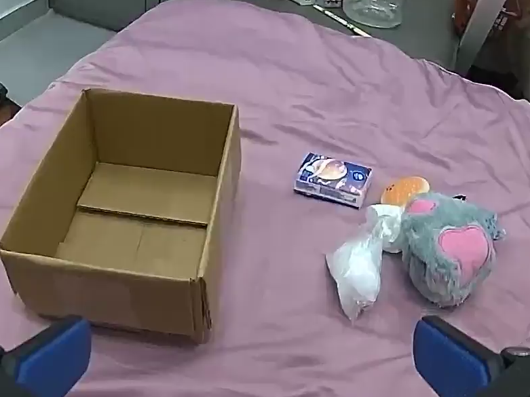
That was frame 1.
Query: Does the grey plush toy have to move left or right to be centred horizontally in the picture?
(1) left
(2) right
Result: 1
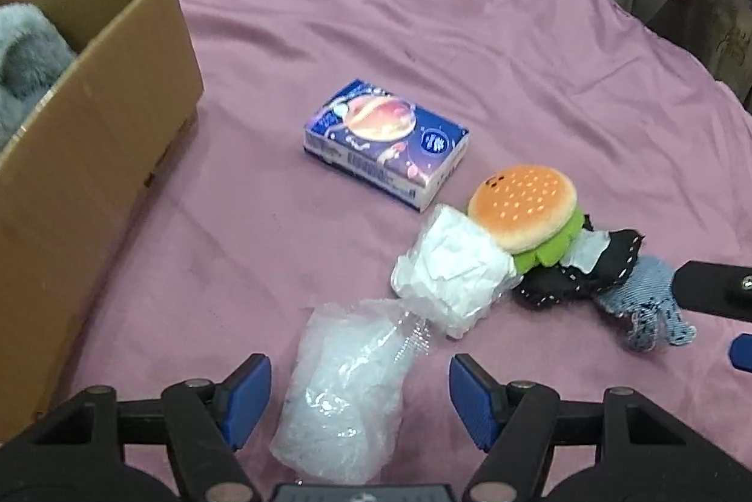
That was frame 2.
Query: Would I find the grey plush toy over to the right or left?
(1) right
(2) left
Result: 2
